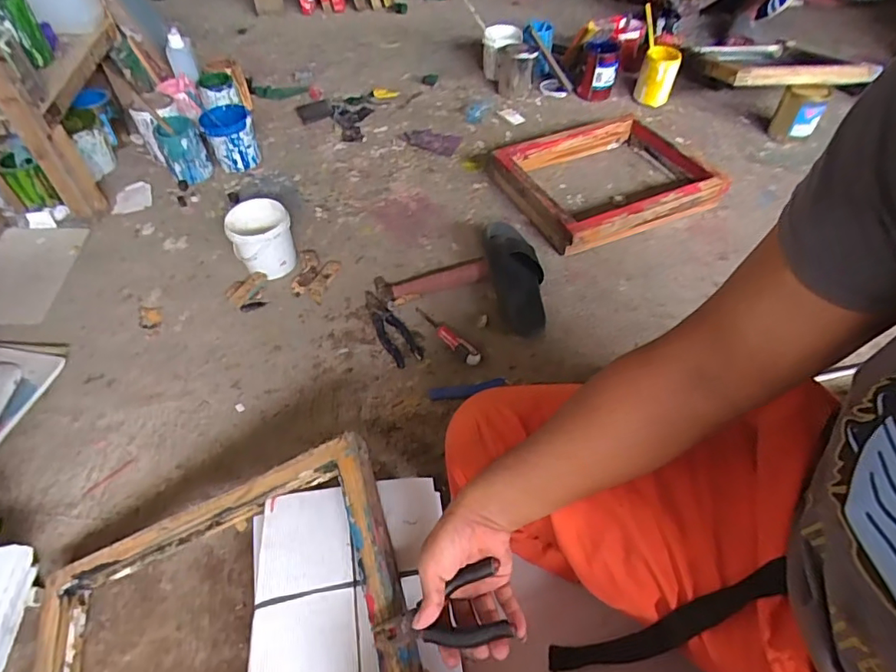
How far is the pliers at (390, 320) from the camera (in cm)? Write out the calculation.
Edges: (368, 290), (418, 359)
Real size across the view ~ 16.4 cm
Apparent size = sqrt((418 - 368)**2 + (359 - 290)**2) = 85 px
Focal length ~ 520 px
Depth = focal length * real size / apparent size = 520 * 16.4 / 85 = 100.3 cm
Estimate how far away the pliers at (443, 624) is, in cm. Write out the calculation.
Edges: (376, 644), (497, 560)
Real size across the view ~ 14.2 cm
Apparent size = sqrt((497 - 376)**2 + (644 - 560)**2) = 147 px
Depth = focal length * real size / apparent size = 520 * 14.2 / 147 = 50.2 cm
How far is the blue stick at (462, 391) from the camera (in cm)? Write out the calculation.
Edges: (429, 397), (506, 384)
Real size across the view ~ 13.9 cm
Apparent size = sqrt((506 - 429)**2 + (397 - 384)**2) = 78 px
Depth = focal length * real size / apparent size = 520 * 13.9 / 78 = 92.7 cm
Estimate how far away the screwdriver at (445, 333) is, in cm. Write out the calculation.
Edges: (417, 307), (479, 363)
Real size across the view ~ 15.8 cm
Apparent size = sqrt((479 - 417)**2 + (363 - 307)**2) = 84 px
Depth = focal length * real size / apparent size = 520 * 15.8 / 84 = 97.8 cm
